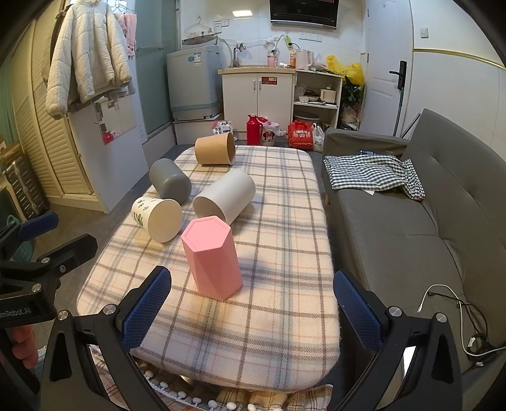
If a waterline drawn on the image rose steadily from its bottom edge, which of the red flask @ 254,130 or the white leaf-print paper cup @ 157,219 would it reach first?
the white leaf-print paper cup
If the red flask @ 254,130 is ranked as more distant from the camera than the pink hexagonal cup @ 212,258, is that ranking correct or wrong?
correct
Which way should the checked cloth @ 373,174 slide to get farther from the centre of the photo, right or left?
right
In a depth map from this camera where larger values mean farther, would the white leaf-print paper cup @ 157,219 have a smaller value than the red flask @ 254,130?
yes
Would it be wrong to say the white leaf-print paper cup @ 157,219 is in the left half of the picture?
no
